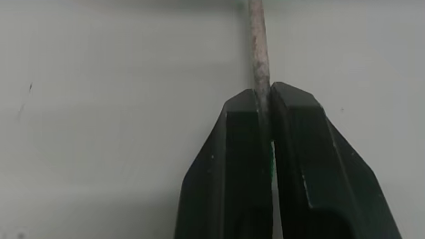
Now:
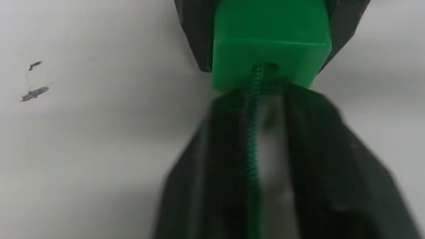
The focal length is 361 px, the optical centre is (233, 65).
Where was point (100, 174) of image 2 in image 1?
[120, 28]
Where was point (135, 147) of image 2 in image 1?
[148, 12]
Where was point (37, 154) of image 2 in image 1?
[71, 13]
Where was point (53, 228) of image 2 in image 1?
[82, 60]
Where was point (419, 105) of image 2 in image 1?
out of view
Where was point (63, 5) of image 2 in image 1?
out of view
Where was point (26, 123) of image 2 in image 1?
out of view
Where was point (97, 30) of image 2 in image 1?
out of view
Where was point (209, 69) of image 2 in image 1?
out of view
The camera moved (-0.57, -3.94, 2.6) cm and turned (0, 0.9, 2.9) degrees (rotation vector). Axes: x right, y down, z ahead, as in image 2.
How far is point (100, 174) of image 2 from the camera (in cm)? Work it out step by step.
Match in image 1: (120, 28)
Lens distortion: small
Corrected for the turn = (120, 28) rotated by (0, -0.9, -2.9) degrees = (112, 34)
Disparity in y = 34 - 174 = -140 px
Pixels from centre = 34 - 65 = -31 px
Depth = (focal length × move down - pixels from centre × move ahead) / disparity = (361 × (-3.94) - (-31) × 2.6) / (-140) = (-1422.34 - (-80.6)) / (-140) = -1341.74 / (-140) = 9.6 cm
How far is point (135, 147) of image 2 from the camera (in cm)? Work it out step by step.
Match in image 1: (148, 12)
Lens distortion: small
Corrected for the turn = (148, 12) rotated by (0, -0.9, -2.9) degrees = (139, 16)
Disparity in y = 16 - 147 = -131 px
Pixels from centre = 16 - 65 = -49 px
Depth = (focal length × move down - pixels from centre × move ahead) / disparity = (361 × (-3.94) - (-49) × 2.6) / (-131) = (-1422.34 - (-127.4)) / (-131) = -1294.94 / (-131) = 9.9 cm
